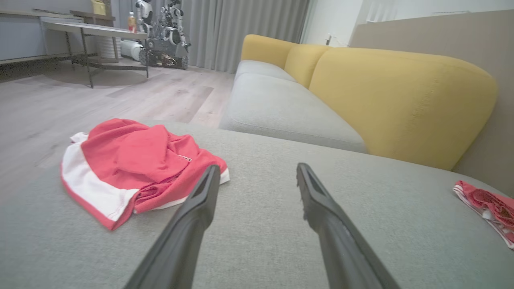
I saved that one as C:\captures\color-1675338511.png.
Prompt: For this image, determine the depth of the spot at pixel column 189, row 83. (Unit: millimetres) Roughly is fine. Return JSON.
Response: {"answer_mm": 2313}

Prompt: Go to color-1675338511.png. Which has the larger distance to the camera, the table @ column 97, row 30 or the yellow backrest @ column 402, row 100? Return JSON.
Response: {"answer": "table"}

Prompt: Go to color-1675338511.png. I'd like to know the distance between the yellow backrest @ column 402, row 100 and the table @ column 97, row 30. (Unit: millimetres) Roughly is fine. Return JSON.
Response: {"answer_mm": 2111}

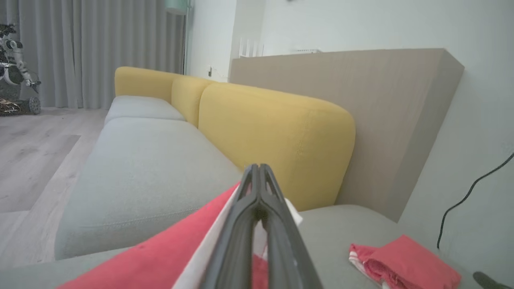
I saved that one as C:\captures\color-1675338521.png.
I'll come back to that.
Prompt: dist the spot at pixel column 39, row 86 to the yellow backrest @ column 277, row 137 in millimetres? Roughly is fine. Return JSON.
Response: {"answer_mm": 3517}

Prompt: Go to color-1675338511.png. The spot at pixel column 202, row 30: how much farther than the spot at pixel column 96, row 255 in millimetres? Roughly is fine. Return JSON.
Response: {"answer_mm": 3061}

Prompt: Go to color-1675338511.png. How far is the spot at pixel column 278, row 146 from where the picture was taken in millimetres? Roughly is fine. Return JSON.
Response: {"answer_mm": 459}

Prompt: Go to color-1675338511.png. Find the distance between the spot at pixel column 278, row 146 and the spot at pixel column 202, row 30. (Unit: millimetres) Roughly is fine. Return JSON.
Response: {"answer_mm": 3592}

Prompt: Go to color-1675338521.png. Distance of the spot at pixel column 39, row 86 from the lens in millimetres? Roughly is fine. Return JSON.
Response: {"answer_mm": 2420}

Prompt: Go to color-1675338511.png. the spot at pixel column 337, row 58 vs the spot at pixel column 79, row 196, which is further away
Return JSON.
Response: {"answer": "spot at pixel column 337, row 58"}

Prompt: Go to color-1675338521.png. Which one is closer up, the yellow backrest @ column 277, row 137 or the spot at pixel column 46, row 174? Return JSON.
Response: {"answer": "yellow backrest @ column 277, row 137"}

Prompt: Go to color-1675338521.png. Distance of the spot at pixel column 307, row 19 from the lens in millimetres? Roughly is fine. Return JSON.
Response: {"answer_mm": 1316}

